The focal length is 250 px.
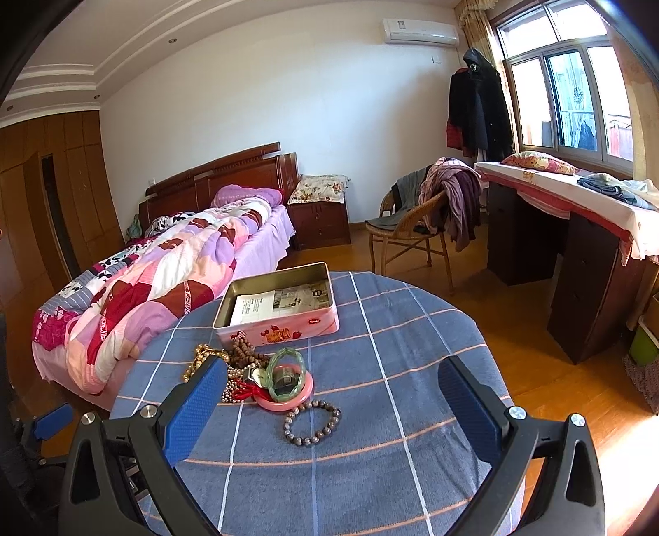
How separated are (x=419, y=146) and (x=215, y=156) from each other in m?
2.129

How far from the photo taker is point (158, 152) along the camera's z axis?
2.187m

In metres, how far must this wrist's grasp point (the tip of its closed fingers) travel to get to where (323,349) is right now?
0.235

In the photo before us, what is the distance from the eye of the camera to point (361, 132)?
2140mm

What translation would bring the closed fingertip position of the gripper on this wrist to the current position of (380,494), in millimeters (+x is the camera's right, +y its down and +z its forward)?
(41, 147, 32)

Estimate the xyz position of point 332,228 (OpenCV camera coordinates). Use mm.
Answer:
(-3, -498, 2240)

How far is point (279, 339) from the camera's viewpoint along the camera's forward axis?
379 mm

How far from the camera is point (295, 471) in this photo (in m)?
0.197

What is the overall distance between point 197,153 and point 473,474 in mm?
3079

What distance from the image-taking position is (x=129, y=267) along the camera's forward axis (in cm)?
97.3

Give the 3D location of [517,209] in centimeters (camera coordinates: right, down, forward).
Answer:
(105.0, -42.2, 110.8)

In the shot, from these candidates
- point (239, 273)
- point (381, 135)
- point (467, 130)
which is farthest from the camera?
point (381, 135)

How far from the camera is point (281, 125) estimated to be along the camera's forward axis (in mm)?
2120

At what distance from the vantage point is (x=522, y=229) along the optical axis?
3.820ft

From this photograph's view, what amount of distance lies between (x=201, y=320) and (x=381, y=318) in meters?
0.343

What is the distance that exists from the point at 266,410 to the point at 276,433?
0.038 metres

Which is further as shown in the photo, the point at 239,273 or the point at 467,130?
the point at 467,130

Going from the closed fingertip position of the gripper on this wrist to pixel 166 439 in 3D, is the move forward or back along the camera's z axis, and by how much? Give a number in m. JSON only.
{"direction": "back", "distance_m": 0.074}

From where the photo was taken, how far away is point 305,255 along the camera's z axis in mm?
2241

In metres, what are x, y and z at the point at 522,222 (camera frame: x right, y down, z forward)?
(1.105, -0.360, 1.142)

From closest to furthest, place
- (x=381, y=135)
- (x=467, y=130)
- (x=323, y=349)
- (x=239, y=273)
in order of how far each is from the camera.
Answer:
(x=323, y=349)
(x=239, y=273)
(x=467, y=130)
(x=381, y=135)

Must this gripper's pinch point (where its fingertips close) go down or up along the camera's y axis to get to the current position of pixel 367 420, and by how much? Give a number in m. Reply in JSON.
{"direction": "down", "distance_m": 0.109}

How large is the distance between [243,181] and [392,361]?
237.6cm

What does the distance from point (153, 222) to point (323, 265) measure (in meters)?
2.511

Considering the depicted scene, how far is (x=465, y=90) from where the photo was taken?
1.435 m

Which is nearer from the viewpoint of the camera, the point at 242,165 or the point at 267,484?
the point at 267,484

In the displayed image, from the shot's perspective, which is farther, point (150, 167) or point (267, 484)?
point (150, 167)
